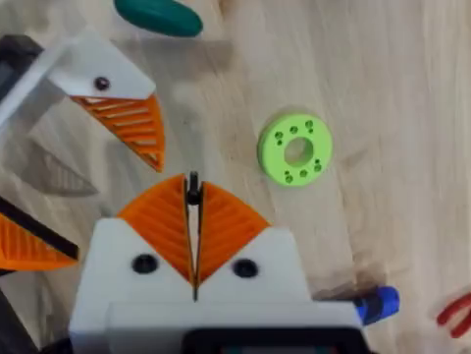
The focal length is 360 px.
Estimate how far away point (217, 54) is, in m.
0.40
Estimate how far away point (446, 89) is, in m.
0.46
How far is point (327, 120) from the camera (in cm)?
44.2
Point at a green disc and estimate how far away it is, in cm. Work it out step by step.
Location: (295, 131)
Edge pixels: (258, 149), (331, 149)
Apparent span = 331 - 258 = 73 px
Real span ≈ 8.9 cm
Depth = focal length × real span / apparent span = 360 × 8.9 / 73 = 43.9 cm
